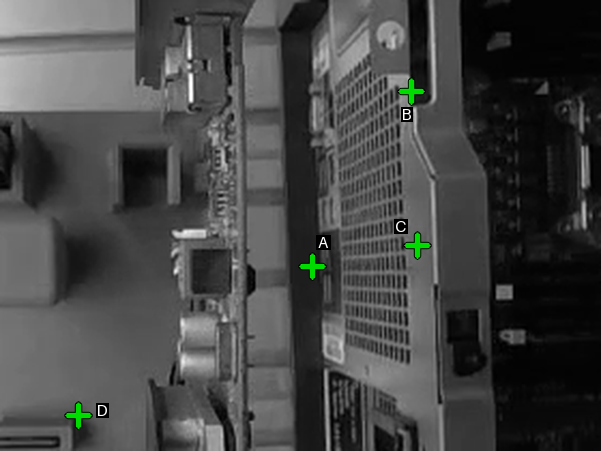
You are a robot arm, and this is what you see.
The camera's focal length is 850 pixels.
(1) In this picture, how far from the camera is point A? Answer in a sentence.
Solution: I'd say 0.411 m.
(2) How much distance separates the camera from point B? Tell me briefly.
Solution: 0.281 m from the camera.
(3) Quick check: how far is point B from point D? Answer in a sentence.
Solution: It comes to 0.228 m.
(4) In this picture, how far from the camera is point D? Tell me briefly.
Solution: Somewhere near 0.398 m.
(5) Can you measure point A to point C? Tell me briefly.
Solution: Roughly 0.138 m.
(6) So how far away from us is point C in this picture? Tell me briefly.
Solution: Around 0.277 m.
